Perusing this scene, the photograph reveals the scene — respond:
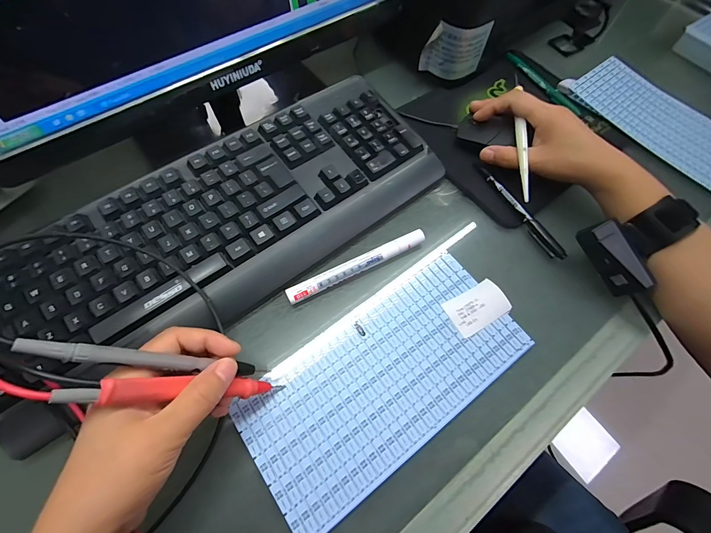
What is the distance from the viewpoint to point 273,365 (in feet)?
0.915

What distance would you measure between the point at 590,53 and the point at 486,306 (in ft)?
3.221

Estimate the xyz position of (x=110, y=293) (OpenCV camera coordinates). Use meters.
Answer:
(-0.196, 0.022, 0.266)

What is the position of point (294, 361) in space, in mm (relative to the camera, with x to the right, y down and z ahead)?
(-51, 80, 282)

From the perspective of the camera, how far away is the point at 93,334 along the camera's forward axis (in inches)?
10.03

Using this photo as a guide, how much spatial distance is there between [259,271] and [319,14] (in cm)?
27.4

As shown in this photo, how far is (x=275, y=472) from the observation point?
0.244 metres

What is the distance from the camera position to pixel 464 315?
30.2 cm

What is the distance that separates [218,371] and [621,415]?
1604mm

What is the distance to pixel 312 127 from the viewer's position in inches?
13.63

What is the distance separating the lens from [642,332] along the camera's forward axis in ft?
1.019

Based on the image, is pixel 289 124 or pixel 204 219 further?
pixel 289 124

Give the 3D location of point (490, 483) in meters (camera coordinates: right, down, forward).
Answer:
(0.103, 0.166, 0.253)

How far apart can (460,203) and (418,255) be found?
0.084m

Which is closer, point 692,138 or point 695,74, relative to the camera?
point 692,138

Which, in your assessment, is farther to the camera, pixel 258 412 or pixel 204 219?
pixel 204 219

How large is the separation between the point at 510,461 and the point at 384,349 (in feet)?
0.427

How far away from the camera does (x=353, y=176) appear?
335mm

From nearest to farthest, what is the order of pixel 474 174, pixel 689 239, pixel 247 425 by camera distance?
pixel 247 425 < pixel 689 239 < pixel 474 174

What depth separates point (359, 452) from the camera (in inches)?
9.93

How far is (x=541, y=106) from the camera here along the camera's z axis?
1.070 feet

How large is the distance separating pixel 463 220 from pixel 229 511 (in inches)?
12.89

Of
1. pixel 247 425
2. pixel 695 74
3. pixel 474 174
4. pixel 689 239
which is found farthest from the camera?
pixel 695 74
